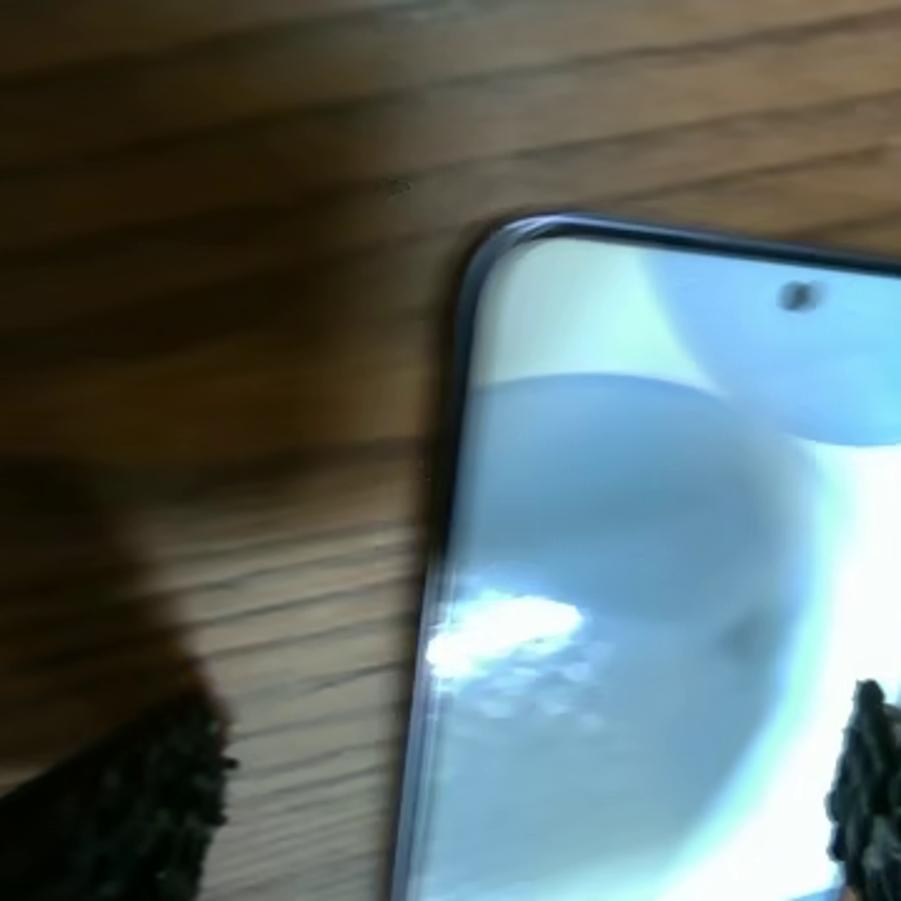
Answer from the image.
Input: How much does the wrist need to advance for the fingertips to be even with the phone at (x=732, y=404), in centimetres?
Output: roughly 1.6 centimetres
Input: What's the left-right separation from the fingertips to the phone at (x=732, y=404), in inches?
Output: 0.9 inches to the right
